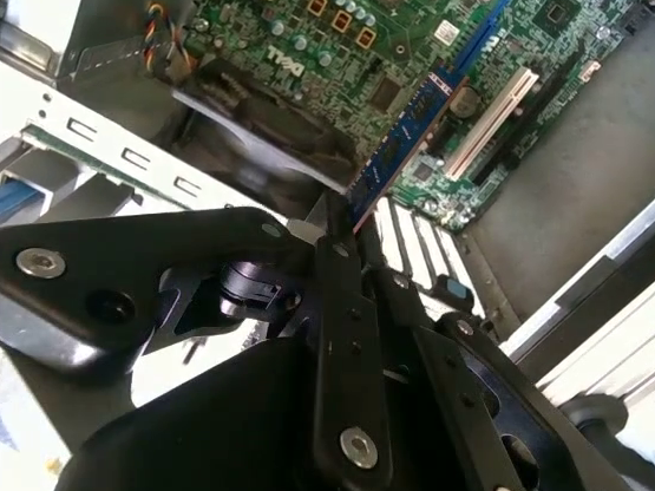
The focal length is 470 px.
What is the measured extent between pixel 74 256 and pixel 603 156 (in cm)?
29.0

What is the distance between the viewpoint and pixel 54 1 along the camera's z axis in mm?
168

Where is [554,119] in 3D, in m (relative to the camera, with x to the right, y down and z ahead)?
(0.160, -0.089, 0.328)

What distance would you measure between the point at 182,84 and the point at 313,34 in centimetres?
14.2

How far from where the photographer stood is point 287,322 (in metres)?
0.11

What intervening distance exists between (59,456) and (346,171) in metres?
0.18

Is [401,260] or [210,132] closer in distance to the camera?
[210,132]

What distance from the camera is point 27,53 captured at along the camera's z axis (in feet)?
0.57

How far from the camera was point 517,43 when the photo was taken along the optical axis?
303 mm

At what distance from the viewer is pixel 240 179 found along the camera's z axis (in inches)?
7.83

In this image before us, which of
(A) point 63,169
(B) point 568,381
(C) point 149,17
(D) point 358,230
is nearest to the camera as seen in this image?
(D) point 358,230

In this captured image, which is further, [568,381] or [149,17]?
[568,381]

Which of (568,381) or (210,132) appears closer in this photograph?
(210,132)

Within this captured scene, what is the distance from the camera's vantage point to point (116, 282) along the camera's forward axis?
0.246 feet

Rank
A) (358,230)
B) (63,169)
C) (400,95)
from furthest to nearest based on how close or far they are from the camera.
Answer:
1. (63,169)
2. (400,95)
3. (358,230)

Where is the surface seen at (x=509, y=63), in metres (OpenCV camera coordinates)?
(0.121, -0.122, 0.310)

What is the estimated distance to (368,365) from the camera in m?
0.08

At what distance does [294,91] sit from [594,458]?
0.934ft

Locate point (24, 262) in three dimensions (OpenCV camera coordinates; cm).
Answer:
(-4.6, 0.3, 7.0)

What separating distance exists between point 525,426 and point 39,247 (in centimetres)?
9.6

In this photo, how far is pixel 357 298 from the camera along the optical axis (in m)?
0.10

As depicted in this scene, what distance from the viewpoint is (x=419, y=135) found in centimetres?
13.6

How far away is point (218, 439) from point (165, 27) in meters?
0.25
